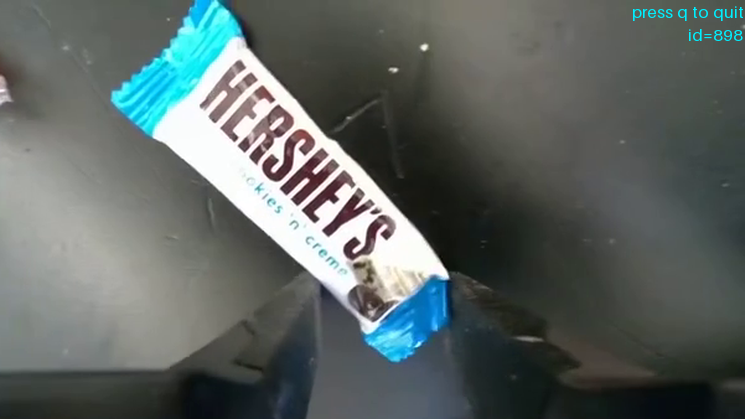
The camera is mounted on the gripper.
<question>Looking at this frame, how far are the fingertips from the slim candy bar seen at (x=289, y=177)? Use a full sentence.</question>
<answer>Measured at the fingertips, my distance to the slim candy bar seen at (x=289, y=177) is 0.043 m.</answer>
